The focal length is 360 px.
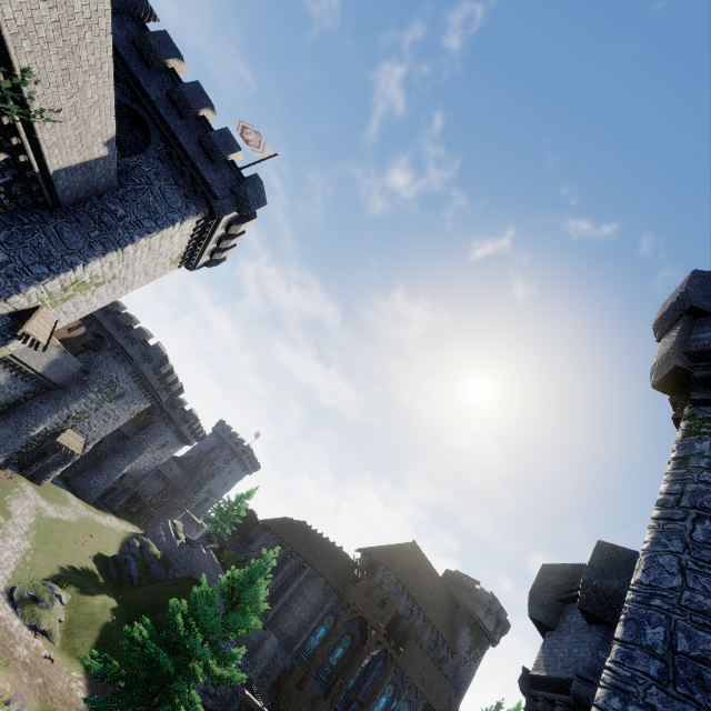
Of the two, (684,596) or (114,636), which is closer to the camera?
(684,596)

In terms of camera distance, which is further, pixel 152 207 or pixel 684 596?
pixel 152 207

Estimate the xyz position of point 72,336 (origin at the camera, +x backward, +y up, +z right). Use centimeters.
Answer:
(-3016, 165, -2398)

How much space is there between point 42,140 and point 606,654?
2132 centimetres

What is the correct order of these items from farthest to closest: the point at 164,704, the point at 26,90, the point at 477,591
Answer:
the point at 477,591 → the point at 164,704 → the point at 26,90

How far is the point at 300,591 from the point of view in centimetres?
3297

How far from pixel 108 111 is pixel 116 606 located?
35809 millimetres

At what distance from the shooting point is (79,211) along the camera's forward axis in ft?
52.9

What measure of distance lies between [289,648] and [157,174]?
36.8 m

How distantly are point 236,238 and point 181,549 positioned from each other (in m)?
39.9

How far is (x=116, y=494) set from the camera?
55250 mm

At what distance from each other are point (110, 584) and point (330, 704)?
77.2ft

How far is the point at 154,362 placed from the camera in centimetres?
3944

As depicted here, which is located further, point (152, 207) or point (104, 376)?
point (104, 376)

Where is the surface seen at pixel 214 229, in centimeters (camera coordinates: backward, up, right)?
(-2138, 758, -845)

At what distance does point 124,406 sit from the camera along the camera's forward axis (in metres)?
41.5

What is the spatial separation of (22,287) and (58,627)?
2186cm

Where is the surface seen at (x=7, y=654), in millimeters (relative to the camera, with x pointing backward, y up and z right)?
(-17891, -15067, -17527)

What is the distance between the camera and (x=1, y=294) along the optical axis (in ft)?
47.6

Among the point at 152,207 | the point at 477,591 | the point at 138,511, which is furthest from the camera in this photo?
the point at 138,511

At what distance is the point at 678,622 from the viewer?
4770mm

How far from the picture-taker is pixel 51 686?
18.4 meters

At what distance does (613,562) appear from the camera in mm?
8766
